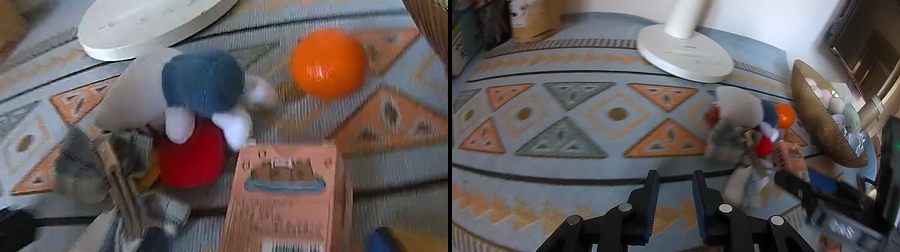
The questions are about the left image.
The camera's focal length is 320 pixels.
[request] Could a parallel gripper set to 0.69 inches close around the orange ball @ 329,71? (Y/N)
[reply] N.
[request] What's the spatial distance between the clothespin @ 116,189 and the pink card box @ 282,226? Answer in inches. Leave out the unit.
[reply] 2.9
